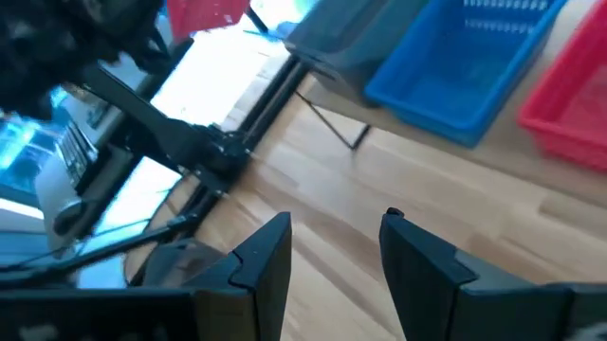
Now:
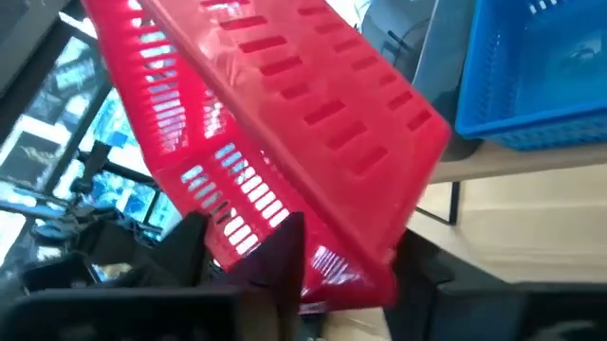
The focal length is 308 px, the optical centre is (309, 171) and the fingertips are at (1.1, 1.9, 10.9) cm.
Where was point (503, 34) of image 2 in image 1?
[430, 33]
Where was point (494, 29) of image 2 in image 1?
[428, 26]
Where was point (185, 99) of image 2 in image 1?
out of view
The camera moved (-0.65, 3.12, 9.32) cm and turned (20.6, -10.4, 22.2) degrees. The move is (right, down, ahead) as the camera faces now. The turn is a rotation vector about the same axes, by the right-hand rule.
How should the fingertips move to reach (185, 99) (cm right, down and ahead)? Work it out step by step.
Match in image 1: out of view, so can't triangulate
Estimated depth ≈ 19.0 cm
Right of the camera = (x - centre x) · depth / focal length = (185 - 309) · 19.0 / 308 = -7.6 cm
Down from the camera = (y - centre y) · depth / focal length = (99 - 171) · 19.0 / 308 = -4.4 cm
From the fingertips = (right, down, depth) - fingertips = (-7.6, -4.4, 19.0) - (1.1, 1.9, 10.9) = (-8.7, -6.3, 8.1) cm
Between the fingers? no
